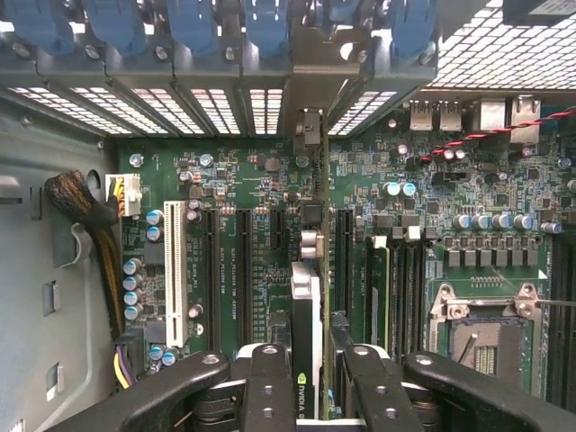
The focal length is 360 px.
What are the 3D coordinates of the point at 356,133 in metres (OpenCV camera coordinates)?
(0.041, -0.050, 0.206)

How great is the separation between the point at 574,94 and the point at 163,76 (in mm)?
219

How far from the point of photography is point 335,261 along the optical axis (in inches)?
8.70

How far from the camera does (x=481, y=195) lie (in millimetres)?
225

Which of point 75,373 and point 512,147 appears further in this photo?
point 512,147

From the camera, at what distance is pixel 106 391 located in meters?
0.21

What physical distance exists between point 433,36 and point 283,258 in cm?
14.7

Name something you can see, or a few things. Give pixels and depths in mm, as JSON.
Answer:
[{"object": "motherboard", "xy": [243, 270], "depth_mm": 219}, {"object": "gpu", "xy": [306, 341], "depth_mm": 133}]

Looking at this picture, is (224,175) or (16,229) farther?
(224,175)

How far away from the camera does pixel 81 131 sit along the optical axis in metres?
0.18

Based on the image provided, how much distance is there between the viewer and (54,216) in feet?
0.53

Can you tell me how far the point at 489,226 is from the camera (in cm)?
22.4

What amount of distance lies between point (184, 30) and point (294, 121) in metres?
0.08

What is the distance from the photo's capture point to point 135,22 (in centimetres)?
9.4

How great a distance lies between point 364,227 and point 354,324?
2.43 inches

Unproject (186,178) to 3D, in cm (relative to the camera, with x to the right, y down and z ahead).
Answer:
(-6.0, -2.5, 21.2)

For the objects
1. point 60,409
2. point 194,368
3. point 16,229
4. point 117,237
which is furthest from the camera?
point 117,237

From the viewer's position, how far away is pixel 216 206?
217mm
